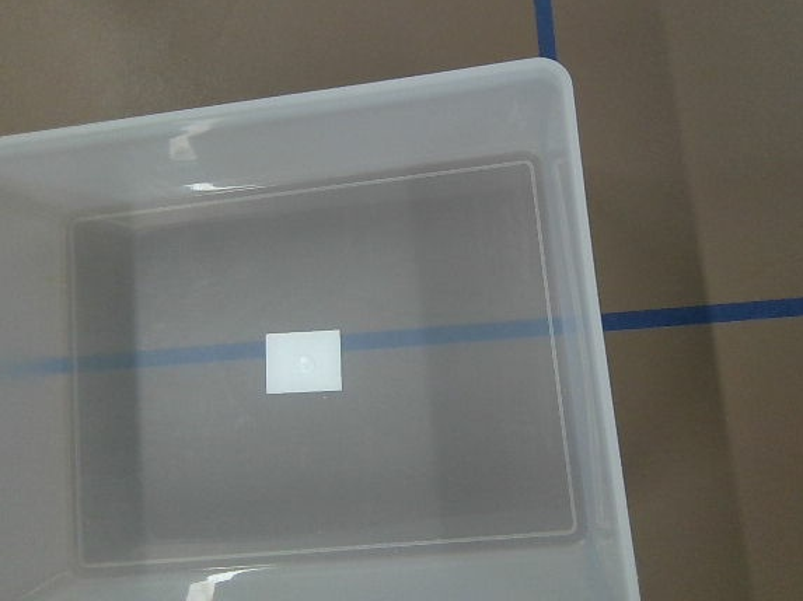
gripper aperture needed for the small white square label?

Side to side, the width of the small white square label is about 46mm.

